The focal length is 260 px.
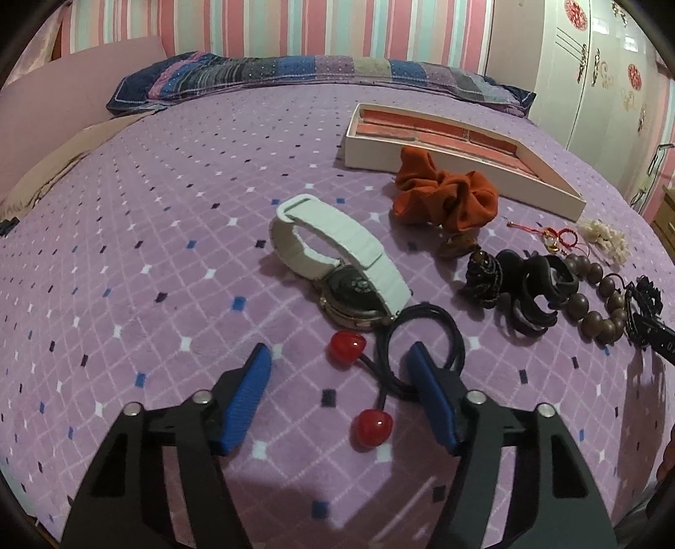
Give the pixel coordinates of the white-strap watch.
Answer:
[338, 257]

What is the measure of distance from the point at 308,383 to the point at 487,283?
0.107 metres

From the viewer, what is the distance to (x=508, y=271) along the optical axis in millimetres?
128

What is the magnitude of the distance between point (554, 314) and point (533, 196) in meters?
0.207

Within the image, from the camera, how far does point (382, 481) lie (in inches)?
3.21

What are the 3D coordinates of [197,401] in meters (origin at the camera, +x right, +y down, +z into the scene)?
(-0.046, 0.041, 0.069)

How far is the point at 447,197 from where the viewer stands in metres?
0.145

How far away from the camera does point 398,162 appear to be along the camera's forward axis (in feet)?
0.794

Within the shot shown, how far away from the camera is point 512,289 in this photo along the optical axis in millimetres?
130

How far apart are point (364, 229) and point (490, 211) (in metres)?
0.099

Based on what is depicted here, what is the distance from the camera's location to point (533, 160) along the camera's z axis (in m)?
0.333

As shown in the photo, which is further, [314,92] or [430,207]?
[314,92]

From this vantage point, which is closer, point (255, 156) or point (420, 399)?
point (420, 399)

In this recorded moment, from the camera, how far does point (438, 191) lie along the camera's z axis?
145 millimetres

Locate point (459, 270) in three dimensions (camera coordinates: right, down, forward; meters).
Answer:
(0.080, -0.004, 0.159)

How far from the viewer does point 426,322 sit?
131mm

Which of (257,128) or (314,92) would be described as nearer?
(257,128)

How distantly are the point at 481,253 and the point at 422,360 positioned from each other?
7.6 cm
